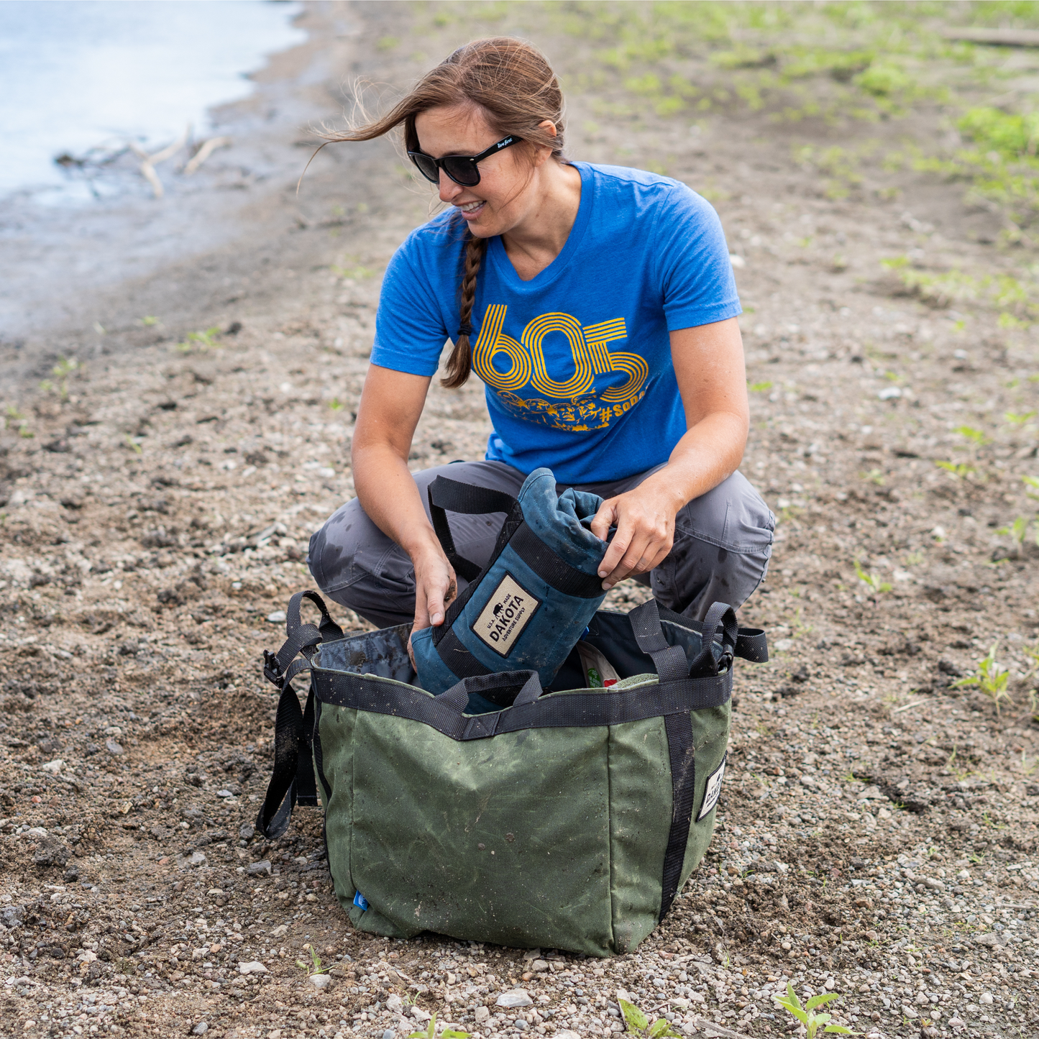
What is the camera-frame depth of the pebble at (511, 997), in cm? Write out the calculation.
Opposite edges: (495, 1004), (533, 1000)
Physical size across the line of sight ≈ 7.0 cm
Size in pixels = √((533 − 495)² + (1004 − 1000)²) = 38 px
Focal length ≈ 970 px
Distance from the camera = focal length × physical size ÷ size in pixels = 970 × 7.0 ÷ 38 = 178.7 cm
